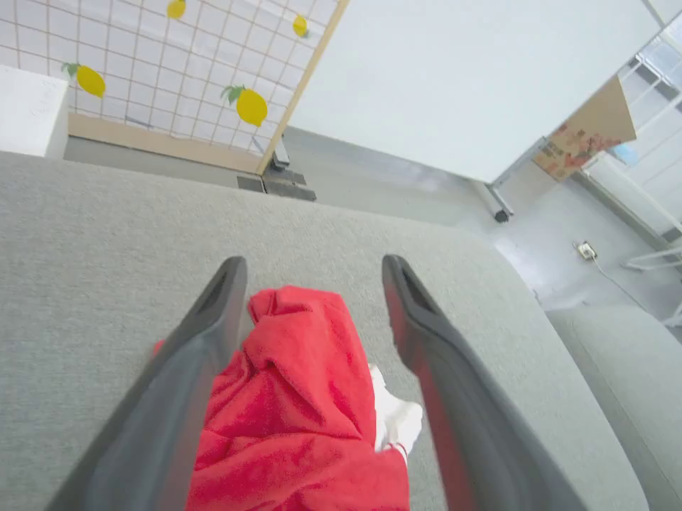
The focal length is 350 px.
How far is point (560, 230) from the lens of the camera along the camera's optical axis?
2066mm

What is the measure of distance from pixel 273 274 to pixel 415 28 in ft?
2.981

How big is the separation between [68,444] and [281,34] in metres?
0.761

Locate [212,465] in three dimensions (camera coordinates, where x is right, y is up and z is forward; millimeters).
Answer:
(-68, -114, 180)

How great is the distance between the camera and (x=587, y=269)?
1.909m

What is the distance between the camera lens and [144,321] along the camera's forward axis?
23.8 cm

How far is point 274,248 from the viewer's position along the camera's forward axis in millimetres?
355

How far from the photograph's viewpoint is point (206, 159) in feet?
2.861

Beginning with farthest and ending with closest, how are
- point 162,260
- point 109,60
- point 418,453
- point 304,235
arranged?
point 109,60
point 304,235
point 418,453
point 162,260

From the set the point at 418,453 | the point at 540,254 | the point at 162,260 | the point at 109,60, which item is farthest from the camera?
the point at 540,254

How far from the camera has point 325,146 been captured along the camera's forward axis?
1.286 metres

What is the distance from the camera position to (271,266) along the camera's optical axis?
1.105 feet

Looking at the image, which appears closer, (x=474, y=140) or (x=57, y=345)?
(x=57, y=345)

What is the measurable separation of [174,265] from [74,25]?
60.2 centimetres

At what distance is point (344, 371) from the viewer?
25.3cm

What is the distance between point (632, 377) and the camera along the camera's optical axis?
2.310 ft

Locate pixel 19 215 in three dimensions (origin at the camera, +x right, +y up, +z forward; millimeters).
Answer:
(-244, 30, 231)

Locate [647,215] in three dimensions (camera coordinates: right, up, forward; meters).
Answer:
(2.467, 0.326, 2.958)

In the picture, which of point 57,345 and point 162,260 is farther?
point 162,260

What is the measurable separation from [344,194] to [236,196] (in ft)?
2.694

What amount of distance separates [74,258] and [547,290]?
168.5cm

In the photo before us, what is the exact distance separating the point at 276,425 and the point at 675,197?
12.045ft
